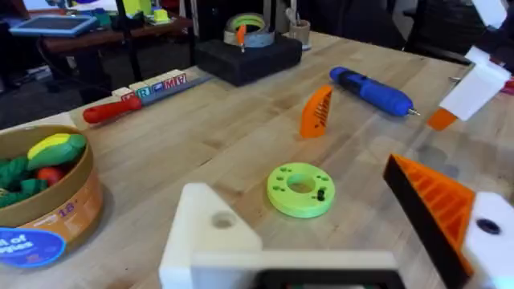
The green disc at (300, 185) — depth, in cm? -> 40.7
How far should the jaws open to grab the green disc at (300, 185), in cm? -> 8.6
